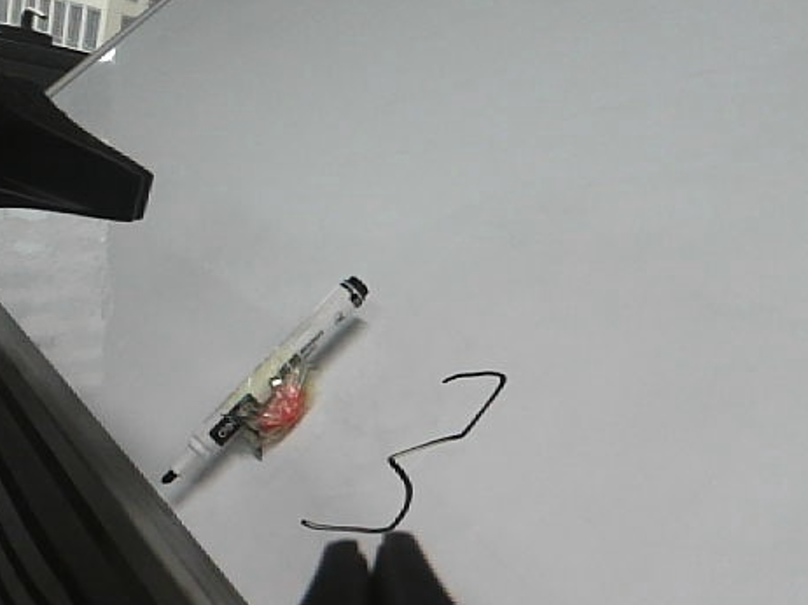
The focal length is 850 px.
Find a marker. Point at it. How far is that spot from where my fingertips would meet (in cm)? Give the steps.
Where the fingertips would meet: at (379, 600), depth ≈ 11.7 cm
Marker: at (326, 320), depth ≈ 42.5 cm
Ahead = object depth - fingertip depth = 42.5 - 11.7 = 30.8 cm
Right of the fingertips ≈ -2.5 cm
Down from the fingertips ≈ -5.5 cm
Straight-line distance = sqrt(ahead^2 + right^2 + down^2) = sqrt(30.8^2 + (-2.5)^2 + (-5.5)^2) = 31.4 cm
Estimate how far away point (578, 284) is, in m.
0.397
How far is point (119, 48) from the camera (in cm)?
88.6
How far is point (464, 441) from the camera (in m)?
0.370
